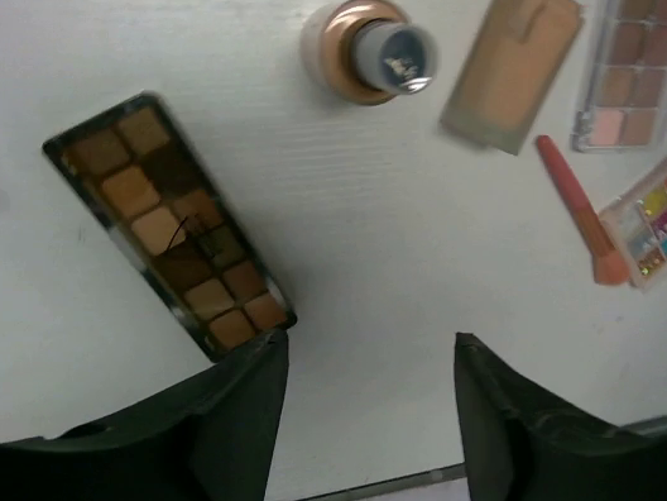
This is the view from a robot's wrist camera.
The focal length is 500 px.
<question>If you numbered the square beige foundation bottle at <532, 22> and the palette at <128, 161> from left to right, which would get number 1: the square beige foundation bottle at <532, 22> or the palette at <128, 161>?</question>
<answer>The palette</answer>
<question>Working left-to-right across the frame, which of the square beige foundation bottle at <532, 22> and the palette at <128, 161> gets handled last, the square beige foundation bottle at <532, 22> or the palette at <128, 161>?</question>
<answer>The square beige foundation bottle</answer>
